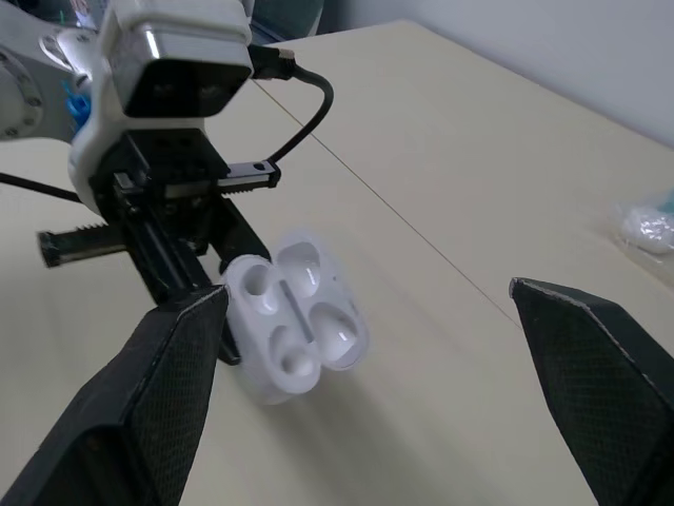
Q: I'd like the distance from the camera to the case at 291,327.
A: About 13.8 cm.
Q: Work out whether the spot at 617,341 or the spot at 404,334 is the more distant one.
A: The spot at 404,334.
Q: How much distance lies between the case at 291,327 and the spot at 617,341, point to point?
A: About 9.5 cm.
